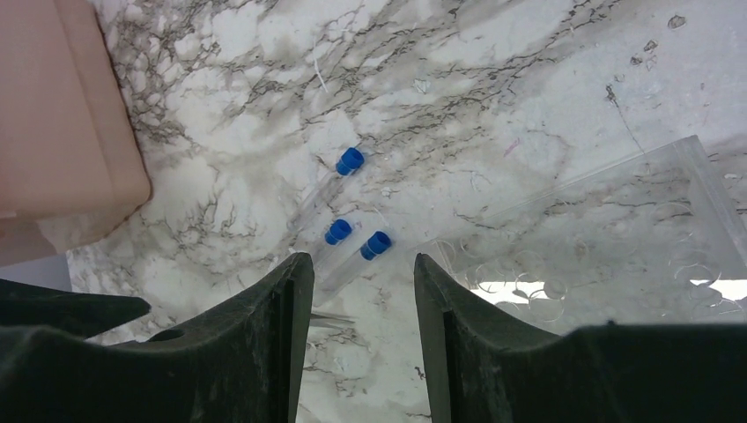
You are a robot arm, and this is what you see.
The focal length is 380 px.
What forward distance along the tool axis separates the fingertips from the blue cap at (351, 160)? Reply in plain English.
Around 105mm forward.

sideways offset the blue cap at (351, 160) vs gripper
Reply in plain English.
11mm left or so.

